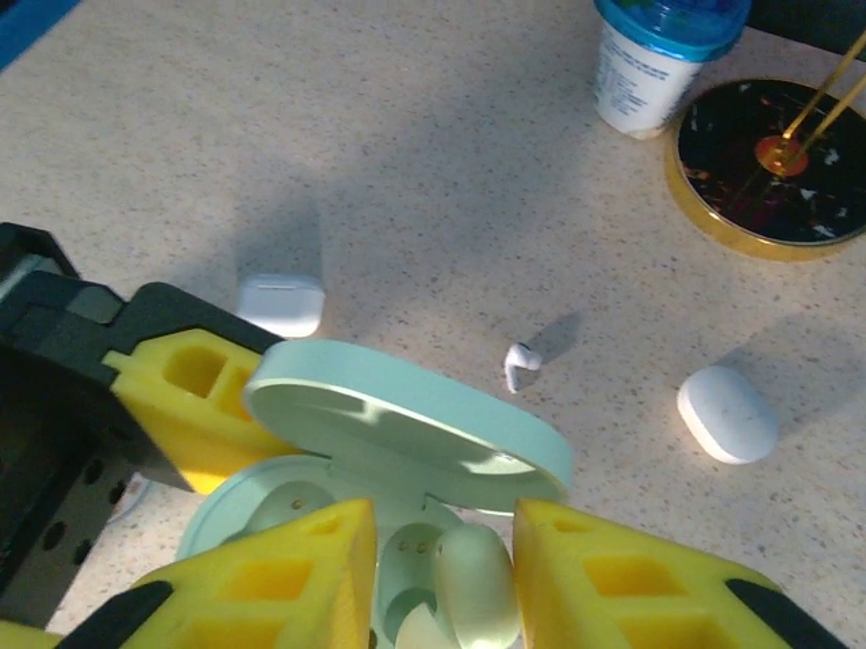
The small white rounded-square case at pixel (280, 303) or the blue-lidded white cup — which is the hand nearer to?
small white rounded-square case
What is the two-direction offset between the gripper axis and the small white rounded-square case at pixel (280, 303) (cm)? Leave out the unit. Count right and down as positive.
-10.6, 6.9
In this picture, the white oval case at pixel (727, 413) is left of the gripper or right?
right
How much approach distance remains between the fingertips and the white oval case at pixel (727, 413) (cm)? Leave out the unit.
18.6
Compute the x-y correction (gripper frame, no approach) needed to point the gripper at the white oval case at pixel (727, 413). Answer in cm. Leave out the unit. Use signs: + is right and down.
16.8, 10.7
